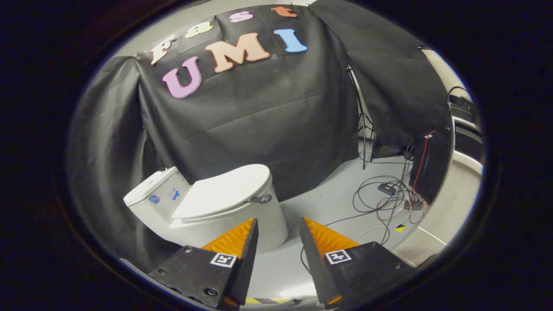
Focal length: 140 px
Estimate the distance from the camera to the grey floor at pixel <328, 194>. Answer in cm. Answer in a sentence.
The camera's distance to the grey floor at pixel <328, 194> comes out to 74.3 centimeters.

Estimate the camera's range to the spot at <357, 129>. Answer in cm. Answer in a sentence.
Relative to the camera, the spot at <357, 129> sits at a depth of 89.8 centimeters.

What distance separates the spot at <215, 242> from the spot at <357, 129>? Answer in cm. Answer in a sentence.
Measured point to point, the spot at <215, 242> and the spot at <357, 129> are 108.1 centimeters apart.

Which is the closer of the two, the spot at <333, 117> or the spot at <237, 78>? Answer in a sentence.
Of the spot at <333, 117> and the spot at <237, 78>, the lower depth value goes to the spot at <237, 78>.

